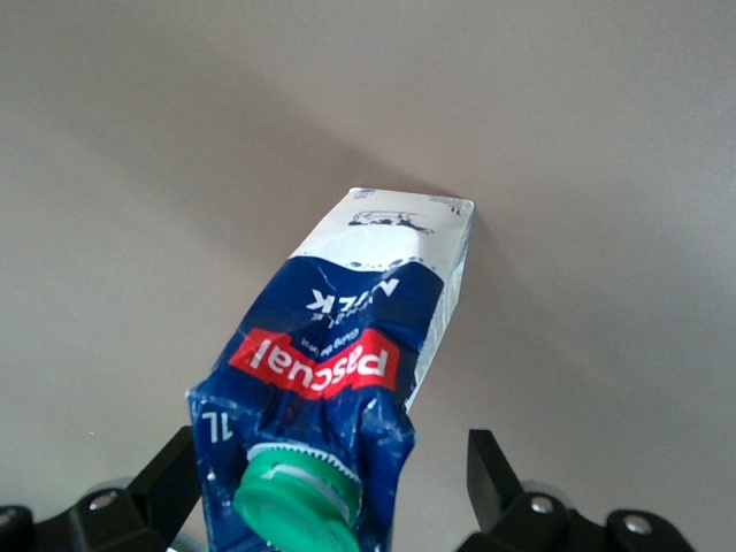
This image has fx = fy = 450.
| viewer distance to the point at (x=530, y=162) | 23.7 centimetres |
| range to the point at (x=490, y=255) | 26.6 centimetres |
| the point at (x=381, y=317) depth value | 13.1 centimetres |
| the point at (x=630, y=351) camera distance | 27.2 centimetres |
